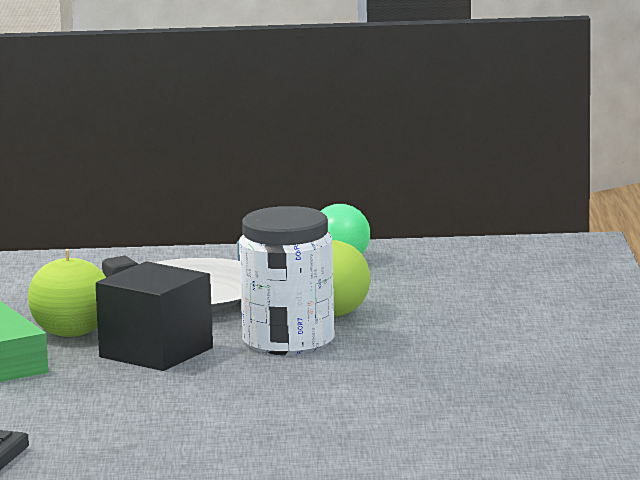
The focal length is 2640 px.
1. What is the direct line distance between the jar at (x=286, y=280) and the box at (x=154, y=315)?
0.12 m.
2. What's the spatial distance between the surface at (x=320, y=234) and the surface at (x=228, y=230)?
0.71 m.
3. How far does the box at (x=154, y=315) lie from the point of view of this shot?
2.27 m.
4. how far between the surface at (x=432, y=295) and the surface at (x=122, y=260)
0.30 m.
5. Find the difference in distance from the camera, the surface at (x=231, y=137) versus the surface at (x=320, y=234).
0.67 m.
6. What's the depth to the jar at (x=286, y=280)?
2.29 m.
